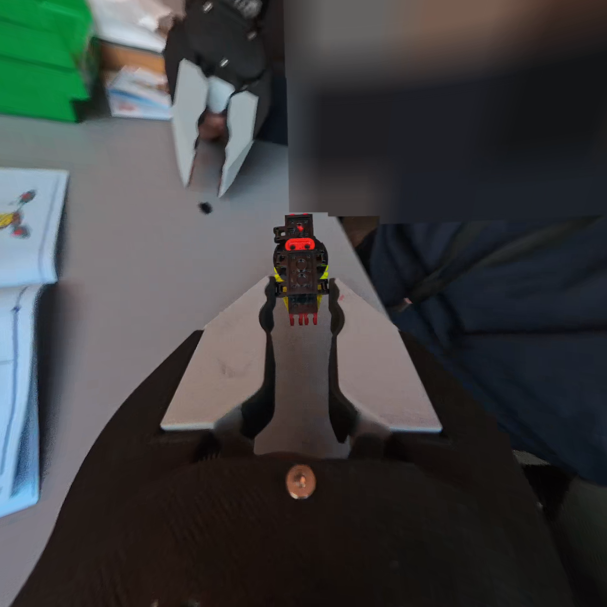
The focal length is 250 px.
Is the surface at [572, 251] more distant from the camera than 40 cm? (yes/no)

No.

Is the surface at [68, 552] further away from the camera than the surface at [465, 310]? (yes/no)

No.

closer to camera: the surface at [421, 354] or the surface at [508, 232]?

The surface at [421, 354].

